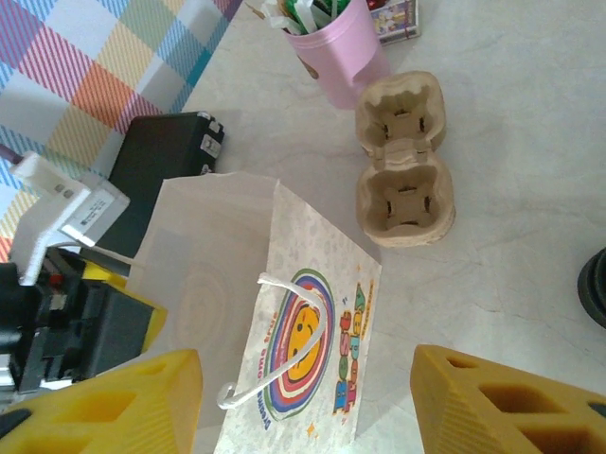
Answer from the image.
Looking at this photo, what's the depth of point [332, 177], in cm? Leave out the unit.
54.9
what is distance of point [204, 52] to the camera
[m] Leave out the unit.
0.829
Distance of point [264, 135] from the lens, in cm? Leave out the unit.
63.5
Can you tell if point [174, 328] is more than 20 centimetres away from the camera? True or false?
true
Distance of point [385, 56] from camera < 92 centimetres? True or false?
true
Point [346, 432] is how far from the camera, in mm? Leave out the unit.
398
